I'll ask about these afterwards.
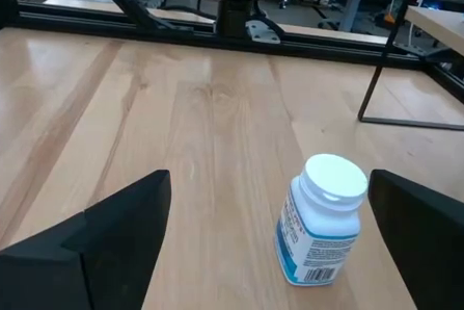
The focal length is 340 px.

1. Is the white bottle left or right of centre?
right
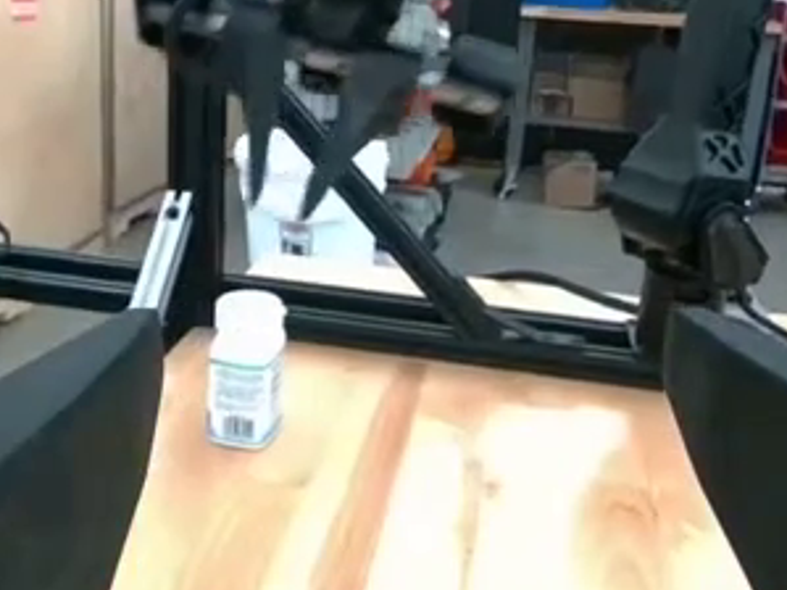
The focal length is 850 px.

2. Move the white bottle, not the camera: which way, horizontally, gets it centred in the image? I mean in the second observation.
right
